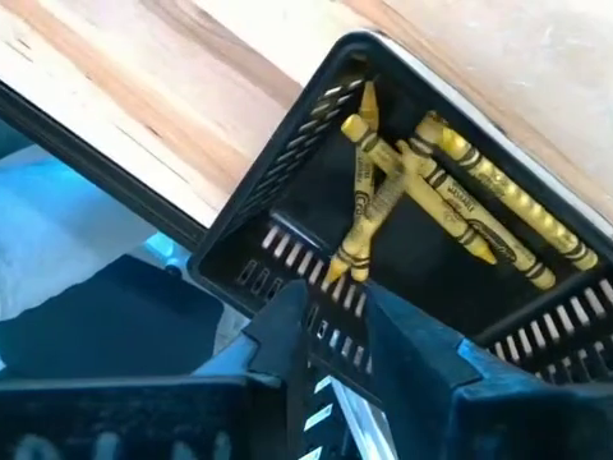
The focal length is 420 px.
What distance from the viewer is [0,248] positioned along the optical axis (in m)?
0.46

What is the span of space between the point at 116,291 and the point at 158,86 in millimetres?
696

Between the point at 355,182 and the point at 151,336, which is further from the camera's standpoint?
the point at 151,336

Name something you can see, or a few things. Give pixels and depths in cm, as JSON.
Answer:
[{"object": "black basket", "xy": [428, 243], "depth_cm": 19.3}, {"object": "yellow crayon", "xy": [358, 192], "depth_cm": 18.0}]

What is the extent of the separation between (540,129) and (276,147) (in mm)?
104

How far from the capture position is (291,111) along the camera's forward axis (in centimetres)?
12.5

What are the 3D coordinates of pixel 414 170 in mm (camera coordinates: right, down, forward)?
(43, -24, 166)

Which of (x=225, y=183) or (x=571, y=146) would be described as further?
(x=225, y=183)

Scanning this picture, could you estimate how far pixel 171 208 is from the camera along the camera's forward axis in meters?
0.22

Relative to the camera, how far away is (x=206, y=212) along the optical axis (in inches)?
8.69

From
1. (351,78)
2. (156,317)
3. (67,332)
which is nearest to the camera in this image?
(351,78)

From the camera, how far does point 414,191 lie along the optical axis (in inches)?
6.78

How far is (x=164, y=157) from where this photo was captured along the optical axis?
210 mm

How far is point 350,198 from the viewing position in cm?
19.1

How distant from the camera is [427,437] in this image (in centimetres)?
7.0

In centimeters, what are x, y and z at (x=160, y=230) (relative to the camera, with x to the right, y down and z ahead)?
(-8.3, 0.0, 23.6)

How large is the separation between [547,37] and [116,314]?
858 mm

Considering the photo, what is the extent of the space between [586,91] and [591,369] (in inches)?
4.39
